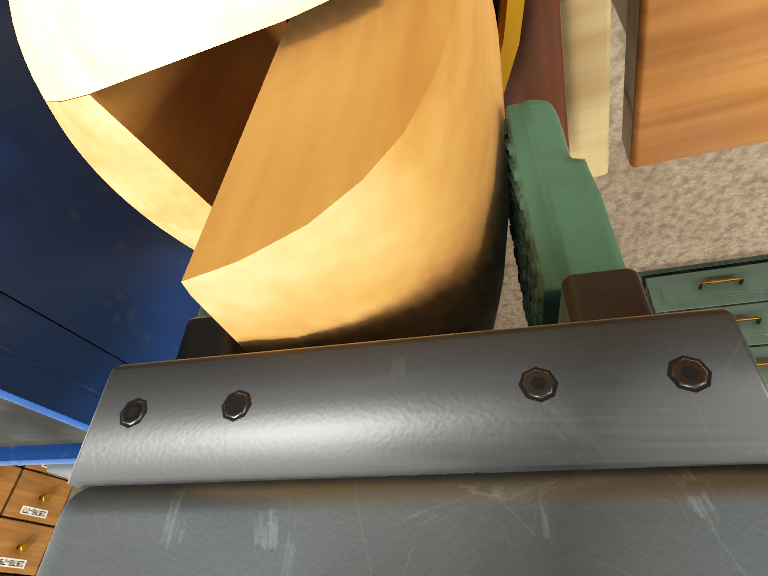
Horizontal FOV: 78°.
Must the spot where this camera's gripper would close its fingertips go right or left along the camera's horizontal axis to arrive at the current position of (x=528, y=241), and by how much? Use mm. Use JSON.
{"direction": "right", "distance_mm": 20}

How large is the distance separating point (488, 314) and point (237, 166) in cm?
6.0

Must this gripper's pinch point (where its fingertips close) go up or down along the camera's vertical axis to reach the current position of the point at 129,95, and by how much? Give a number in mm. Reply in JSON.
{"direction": "up", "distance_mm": 28}

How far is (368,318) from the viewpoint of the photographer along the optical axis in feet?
0.252

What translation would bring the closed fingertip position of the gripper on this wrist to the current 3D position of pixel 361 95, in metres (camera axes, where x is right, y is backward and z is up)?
(-0.011, 0.046, 0.005)

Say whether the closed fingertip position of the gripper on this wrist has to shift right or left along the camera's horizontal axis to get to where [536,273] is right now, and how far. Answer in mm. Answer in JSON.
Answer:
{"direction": "right", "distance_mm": 20}

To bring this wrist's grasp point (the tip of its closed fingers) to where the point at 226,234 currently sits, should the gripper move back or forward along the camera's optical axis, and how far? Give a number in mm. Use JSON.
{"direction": "back", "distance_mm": 58}

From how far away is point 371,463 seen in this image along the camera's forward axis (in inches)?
2.39

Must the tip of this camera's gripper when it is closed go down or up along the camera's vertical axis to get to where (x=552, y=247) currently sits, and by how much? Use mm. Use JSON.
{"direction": "down", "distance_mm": 21}

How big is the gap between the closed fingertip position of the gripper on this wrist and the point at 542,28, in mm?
140

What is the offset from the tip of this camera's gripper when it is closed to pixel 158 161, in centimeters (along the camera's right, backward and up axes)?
(-7.6, -1.6, 1.0)

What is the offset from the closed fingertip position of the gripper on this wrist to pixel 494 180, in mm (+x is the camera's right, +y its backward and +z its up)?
(16, 31, -6)

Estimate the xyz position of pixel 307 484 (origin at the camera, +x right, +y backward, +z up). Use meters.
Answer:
(-0.010, -0.061, -0.026)

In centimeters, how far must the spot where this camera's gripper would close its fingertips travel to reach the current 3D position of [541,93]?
15.2

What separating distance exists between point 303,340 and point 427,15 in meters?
0.069

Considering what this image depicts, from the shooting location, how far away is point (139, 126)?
0.456 feet

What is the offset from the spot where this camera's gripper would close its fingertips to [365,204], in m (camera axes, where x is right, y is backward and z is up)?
(-0.010, 0.060, -0.016)

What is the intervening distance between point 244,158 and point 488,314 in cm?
5.9

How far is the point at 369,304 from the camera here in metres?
0.075

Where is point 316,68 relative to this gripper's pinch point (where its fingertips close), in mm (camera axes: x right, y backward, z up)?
(-21, 31, 17)
